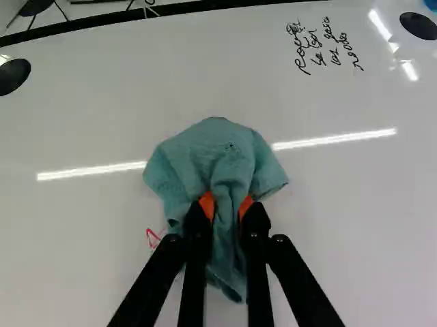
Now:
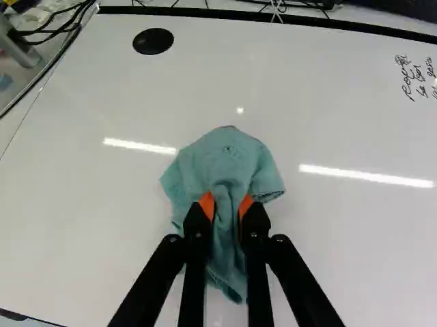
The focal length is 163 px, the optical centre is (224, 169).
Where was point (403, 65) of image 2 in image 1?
[296, 34]
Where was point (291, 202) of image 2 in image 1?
hidden
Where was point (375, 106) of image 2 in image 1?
[265, 93]
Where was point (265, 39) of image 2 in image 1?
[135, 40]
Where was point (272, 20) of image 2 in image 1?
[146, 14]
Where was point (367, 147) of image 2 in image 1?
hidden
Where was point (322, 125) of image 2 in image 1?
hidden
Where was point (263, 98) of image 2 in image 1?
[135, 115]
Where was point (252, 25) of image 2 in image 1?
[119, 27]
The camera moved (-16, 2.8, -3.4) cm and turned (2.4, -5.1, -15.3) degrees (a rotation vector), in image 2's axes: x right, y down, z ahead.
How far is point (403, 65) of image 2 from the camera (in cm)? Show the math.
Match in image 1: (296, 34)
Lens distortion: too large to triangulate
Depth by eye ≈ 33.2 cm
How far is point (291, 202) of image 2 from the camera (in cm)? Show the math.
Match in image 1: hidden, so can't triangulate
Depth by eye ≈ 23.3 cm
